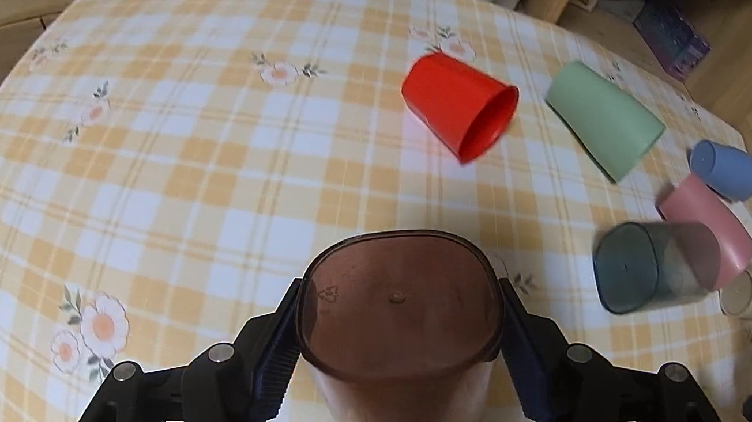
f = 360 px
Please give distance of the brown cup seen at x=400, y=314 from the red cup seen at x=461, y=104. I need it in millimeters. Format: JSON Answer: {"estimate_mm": 157}
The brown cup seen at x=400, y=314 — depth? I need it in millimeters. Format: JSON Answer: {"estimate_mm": 97}
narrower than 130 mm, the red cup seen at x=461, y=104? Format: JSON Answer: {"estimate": true}
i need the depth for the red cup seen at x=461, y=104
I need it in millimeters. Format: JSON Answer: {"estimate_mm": 219}
